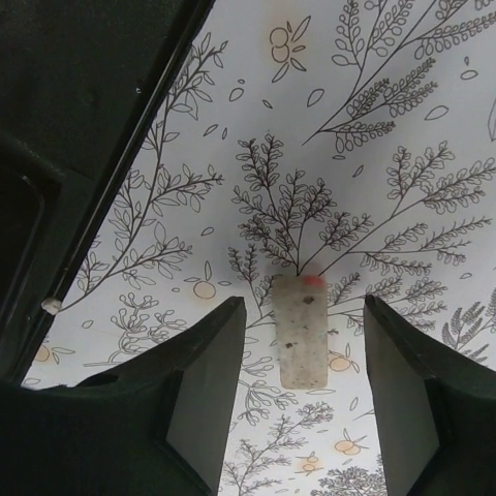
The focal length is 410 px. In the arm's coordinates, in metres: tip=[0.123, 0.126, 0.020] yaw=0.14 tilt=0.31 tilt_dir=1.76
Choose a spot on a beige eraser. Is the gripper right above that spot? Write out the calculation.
Beige eraser: pixel (300, 331)
Spot straight below the gripper: (303, 303)
Error right in the image ≈ -0.001 m
Error up in the image ≈ -0.013 m
Image right, in the arm's axes = (cos(yaw), sin(yaw)) = (cos(0.14), sin(0.14)) = (0.990, 0.140)
Image up, in the arm's axes = (-sin(yaw), cos(yaw)) = (-0.140, 0.990)
Move = error right × image right + error up × image up = -0.001 × (0.990, 0.140) + (-0.013) × (-0.140, 0.990) = (0.001, -0.013) m
New position = tip + move = (0.123, 0.126) + (0.001, -0.013) = (0.124, 0.113) m
Distance to move = √(0.001² + (-0.013)²) = 0.013 m
Lined up (within 0.02 m)? 0.013 < 0.02, so yes
